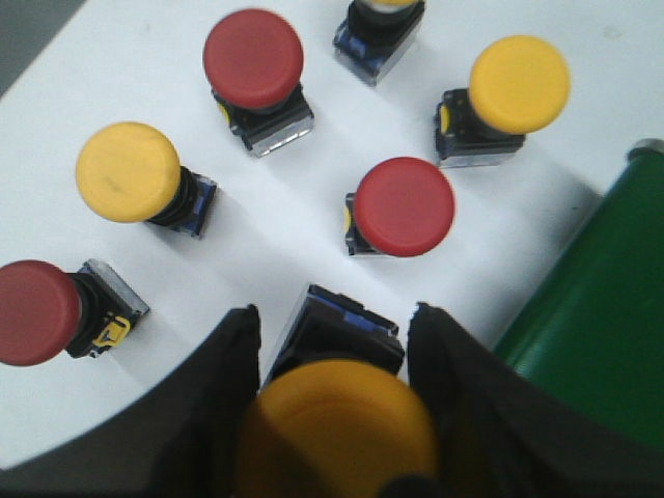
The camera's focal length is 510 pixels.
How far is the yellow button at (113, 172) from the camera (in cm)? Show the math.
Physical size ≈ 3.8 cm
Edges: (76, 172), (180, 172)
Apparent size = 180 - 76 = 104 px
Distance = focal length × physical size / apparent size = 510 × 3.8 / 104 = 18.6 cm
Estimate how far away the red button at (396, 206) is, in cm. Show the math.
Physical size ≈ 3.7 cm
Edges: (354, 206), (453, 206)
Apparent size = 453 - 354 = 99 px
Distance = focal length × physical size / apparent size = 510 × 3.7 / 99 = 19.1 cm
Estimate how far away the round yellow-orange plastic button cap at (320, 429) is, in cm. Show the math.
Physical size ≈ 3.8 cm
Edges: (241, 429), (434, 429)
Apparent size = 434 - 241 = 193 px
Distance = focal length × physical size / apparent size = 510 × 3.8 / 193 = 10.0 cm
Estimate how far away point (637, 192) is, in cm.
19.9
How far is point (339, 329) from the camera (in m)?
0.128
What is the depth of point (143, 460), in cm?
6.2
